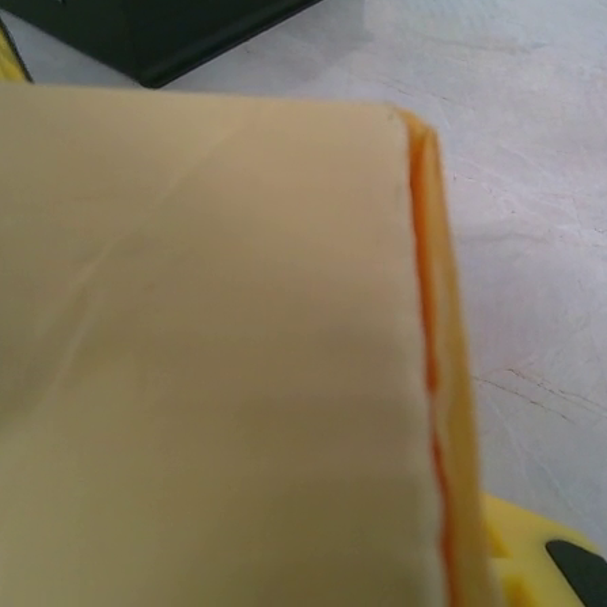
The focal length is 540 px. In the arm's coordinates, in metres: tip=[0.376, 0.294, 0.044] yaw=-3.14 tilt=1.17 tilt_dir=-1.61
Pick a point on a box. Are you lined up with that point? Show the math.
Box: at (155, 15)
Going straight down, the gripper lands at: (337, 537)
Error right in the picture ≈ -0.075 m
Error up in the picture ≈ 0.177 m
Picture right, in the arm's axes = (cos(yaw), sin(yaw)) = (cos(-3.14), sin(-3.14)) = (-1.000, -0.002)
Picture up, in the arm's axes = (-sin(yaw), cos(yaw)) = (0.002, -1.000)
Move = error right * picture right + error up * picture up = -0.075 * (-1.000, -0.002) + 0.177 * (0.002, -1.000) = (0.075, -0.177) m
Goal = tip + move = (0.376, 0.294) + (0.075, -0.177) = (0.451, 0.117) m
Length of the move = sqrt(0.075^2 + (-0.177)^2) = 0.192 m
Lined up (within 0.02 m)? 0.192 >= 0.02, so no
